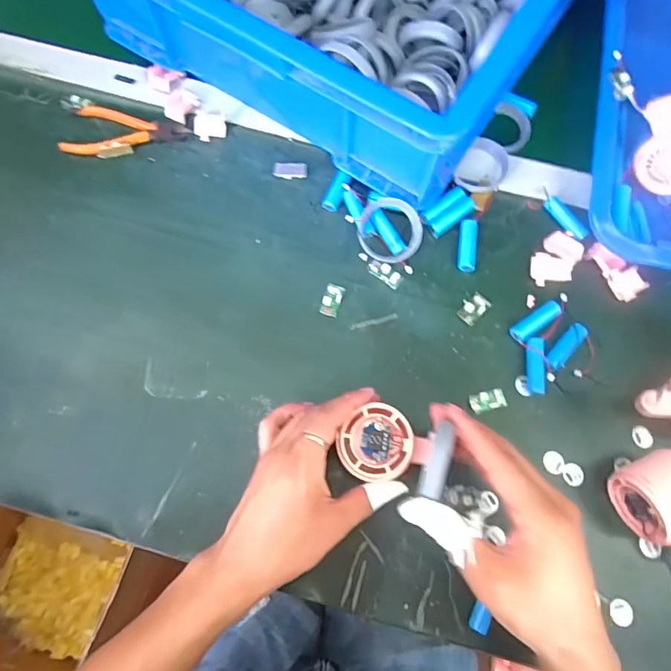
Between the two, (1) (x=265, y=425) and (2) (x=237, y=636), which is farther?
(2) (x=237, y=636)

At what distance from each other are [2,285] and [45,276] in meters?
0.037

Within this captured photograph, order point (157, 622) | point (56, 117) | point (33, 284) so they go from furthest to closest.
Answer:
point (56, 117)
point (33, 284)
point (157, 622)

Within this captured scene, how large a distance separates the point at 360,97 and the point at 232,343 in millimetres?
227

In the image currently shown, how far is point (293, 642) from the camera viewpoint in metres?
0.473

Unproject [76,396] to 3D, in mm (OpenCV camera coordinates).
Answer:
(-223, 52, 409)

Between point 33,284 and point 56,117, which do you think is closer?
point 33,284

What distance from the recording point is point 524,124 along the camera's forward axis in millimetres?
483

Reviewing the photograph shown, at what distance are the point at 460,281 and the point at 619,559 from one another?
0.864 ft

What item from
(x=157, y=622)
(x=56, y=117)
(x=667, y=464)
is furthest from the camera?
(x=56, y=117)

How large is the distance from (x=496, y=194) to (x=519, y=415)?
21.6 cm

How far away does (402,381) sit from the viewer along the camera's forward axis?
421 millimetres

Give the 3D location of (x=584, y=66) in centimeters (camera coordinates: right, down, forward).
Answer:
(25.7, -27.8, 48.6)

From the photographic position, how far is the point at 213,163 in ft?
1.536

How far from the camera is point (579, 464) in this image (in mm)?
399

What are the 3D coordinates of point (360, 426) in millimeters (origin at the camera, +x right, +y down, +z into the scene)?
(19, 68, 357)

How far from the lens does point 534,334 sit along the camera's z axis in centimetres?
42.3

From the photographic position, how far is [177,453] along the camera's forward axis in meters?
0.395

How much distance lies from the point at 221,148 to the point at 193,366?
223 mm

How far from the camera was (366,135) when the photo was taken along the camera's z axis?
42.4cm

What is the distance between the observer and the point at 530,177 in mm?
463

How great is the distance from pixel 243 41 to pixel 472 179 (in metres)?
0.239

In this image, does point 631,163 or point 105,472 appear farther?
point 631,163
